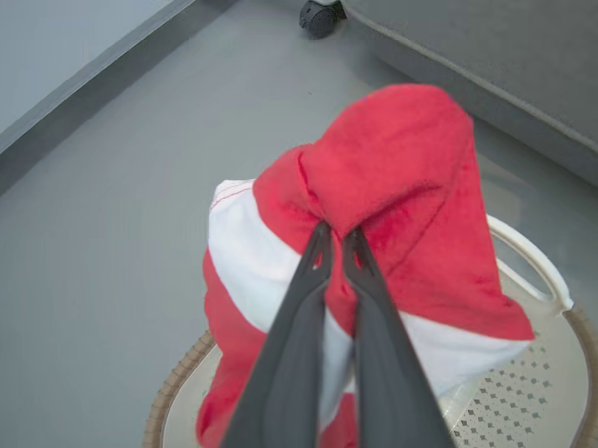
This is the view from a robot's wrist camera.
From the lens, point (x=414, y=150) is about 0.092 m away.
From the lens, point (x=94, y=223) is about 0.457 m away.
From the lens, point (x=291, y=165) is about 0.116 m away.
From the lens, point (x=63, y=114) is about 0.532 m away.
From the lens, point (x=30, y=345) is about 0.411 m away.
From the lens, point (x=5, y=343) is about 0.417 m away.
